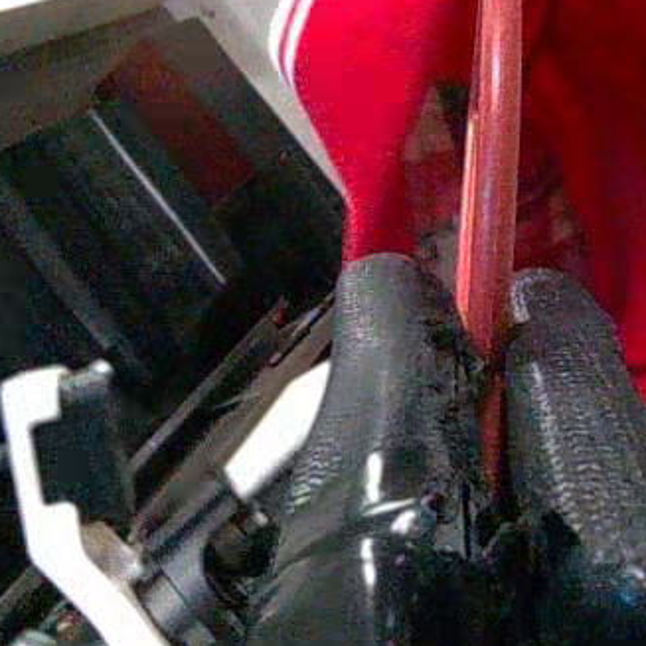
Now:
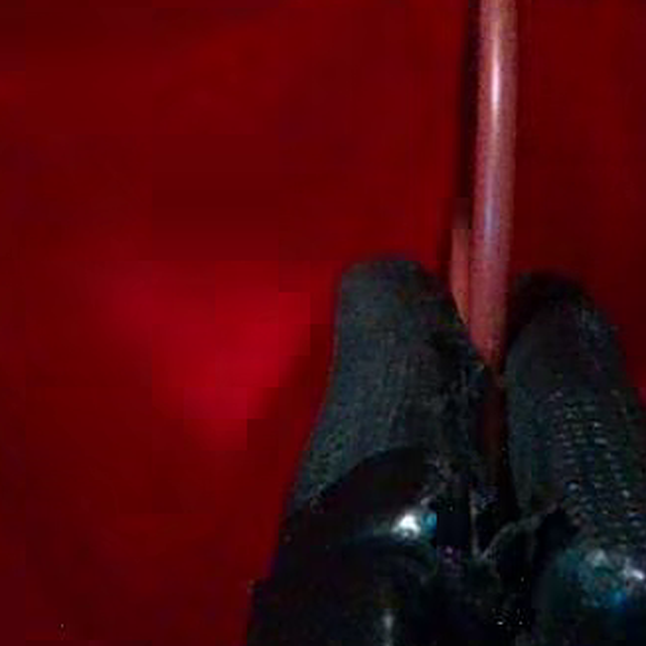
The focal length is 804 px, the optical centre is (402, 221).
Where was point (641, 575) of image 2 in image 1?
on the gripper
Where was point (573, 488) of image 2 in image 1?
on the gripper
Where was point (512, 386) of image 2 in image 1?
on the gripper
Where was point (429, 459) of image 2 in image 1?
on the gripper
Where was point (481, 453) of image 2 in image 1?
on the gripper
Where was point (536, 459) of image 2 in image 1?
on the gripper
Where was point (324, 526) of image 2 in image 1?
on the gripper
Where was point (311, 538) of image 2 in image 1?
on the gripper
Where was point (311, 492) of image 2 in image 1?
on the gripper
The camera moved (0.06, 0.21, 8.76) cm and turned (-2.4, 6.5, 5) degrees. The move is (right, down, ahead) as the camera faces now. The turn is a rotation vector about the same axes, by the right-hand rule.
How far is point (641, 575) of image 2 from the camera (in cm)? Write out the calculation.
Match in image 1: it moves with the camera, so can't triangulate
Depth by eye ≈ 5.5 cm
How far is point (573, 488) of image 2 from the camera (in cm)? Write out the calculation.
Match in image 1: it moves with the camera, so can't triangulate
Depth by eye ≈ 6.2 cm
